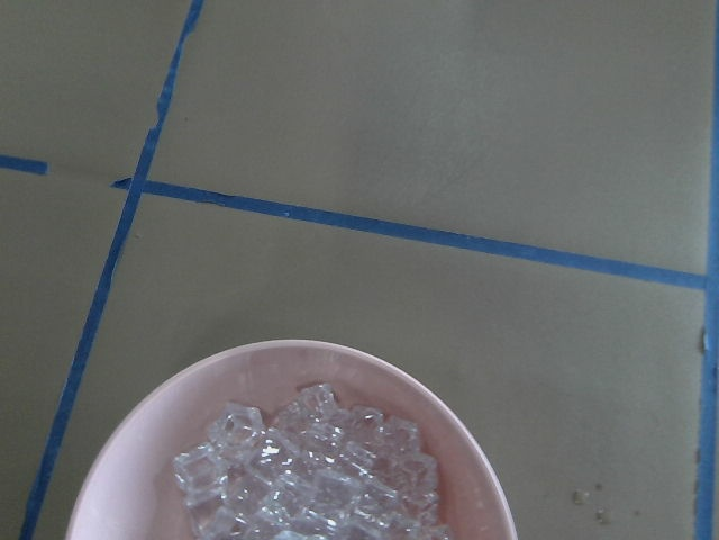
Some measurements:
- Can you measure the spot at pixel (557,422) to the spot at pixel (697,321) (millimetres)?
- About 114 mm.
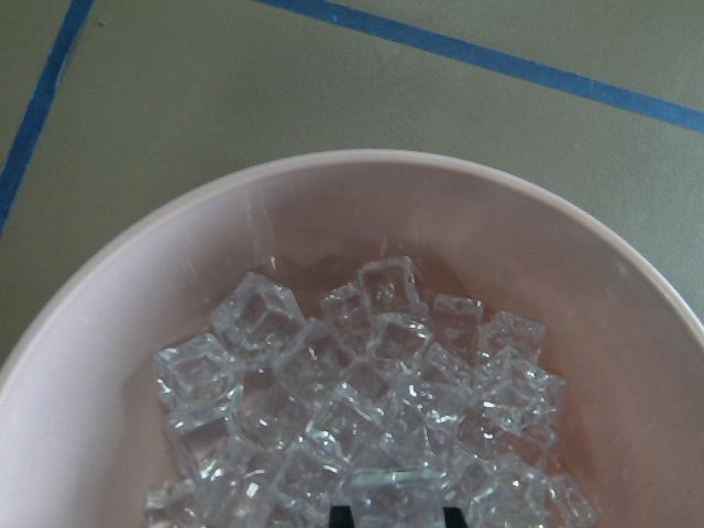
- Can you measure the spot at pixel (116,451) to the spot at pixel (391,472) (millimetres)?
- About 93 mm.
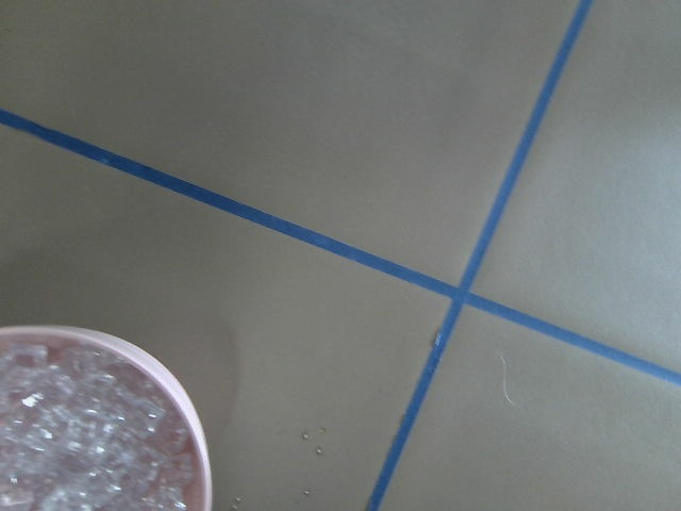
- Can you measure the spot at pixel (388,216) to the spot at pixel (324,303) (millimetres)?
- About 85 mm.
